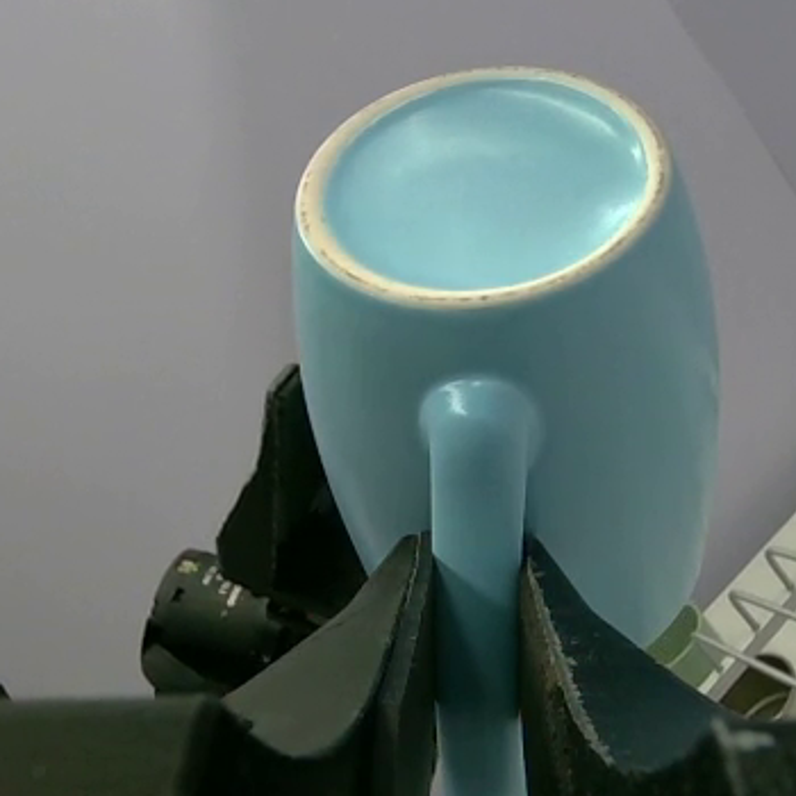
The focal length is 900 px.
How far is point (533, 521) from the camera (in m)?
0.134
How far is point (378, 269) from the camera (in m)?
0.122
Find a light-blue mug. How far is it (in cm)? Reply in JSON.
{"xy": [501, 287], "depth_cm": 11.7}
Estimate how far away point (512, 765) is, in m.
0.133
